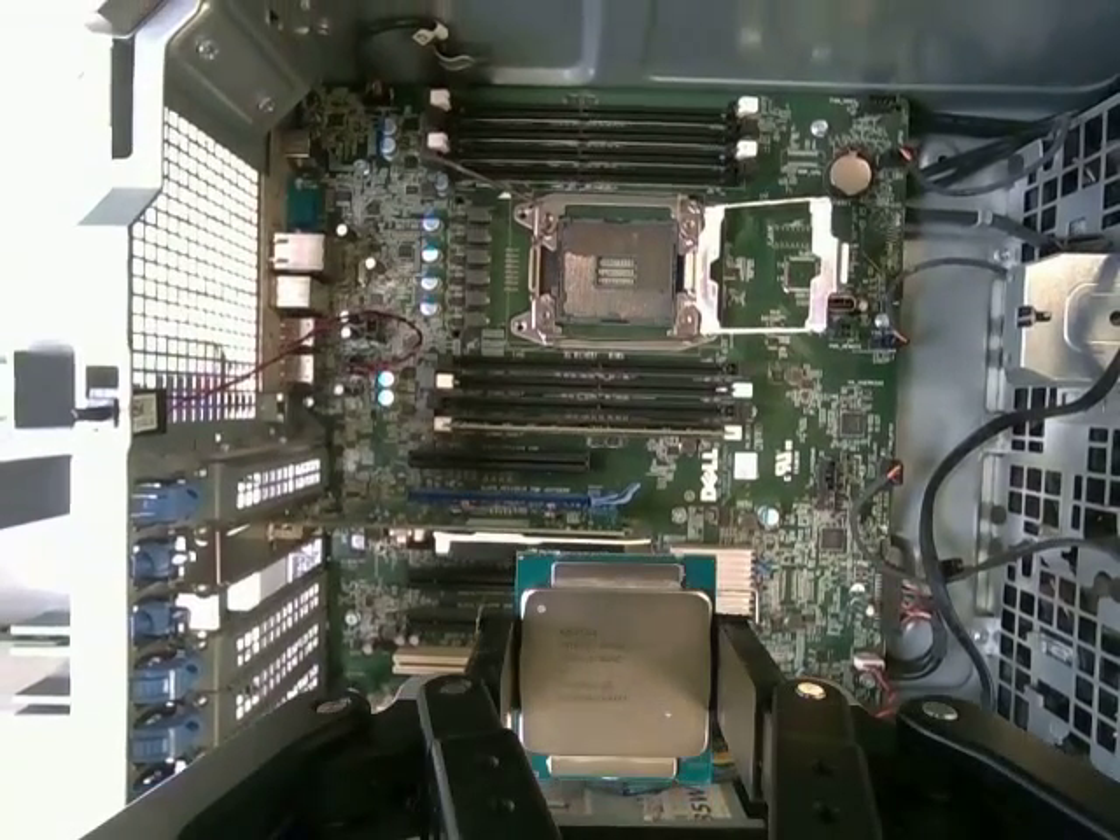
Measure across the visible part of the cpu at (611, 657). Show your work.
Real span ≈ 4.9 cm
Edges: (609, 775), (613, 554)
Span in the image = √((613 - 609)² + (775 - 554)²) = 221 px
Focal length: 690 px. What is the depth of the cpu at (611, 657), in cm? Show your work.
Distance from the camera = focal length × real span / span in the image = 690 × 4.9 / 221 = 15.3 cm
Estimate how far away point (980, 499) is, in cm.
36.6
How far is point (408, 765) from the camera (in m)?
0.103
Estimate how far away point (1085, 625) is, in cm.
29.9
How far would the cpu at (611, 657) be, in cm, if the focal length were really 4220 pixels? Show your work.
Distance from the camera = focal length × real span / span in the image = 4220 × 4.9 / 221 = 93.6 cm
